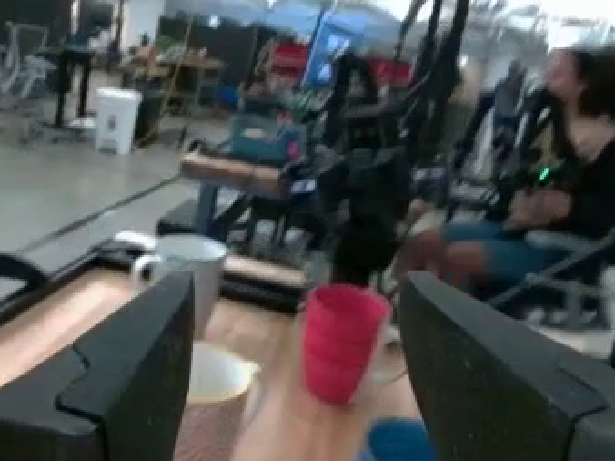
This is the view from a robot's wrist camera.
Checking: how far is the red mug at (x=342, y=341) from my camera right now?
58.5 centimeters

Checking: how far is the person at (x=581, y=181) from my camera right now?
188.4 centimeters

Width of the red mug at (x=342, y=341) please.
7.5 centimeters

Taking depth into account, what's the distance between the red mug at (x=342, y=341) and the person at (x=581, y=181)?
163.3 centimeters

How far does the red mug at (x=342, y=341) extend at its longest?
12.6 centimeters

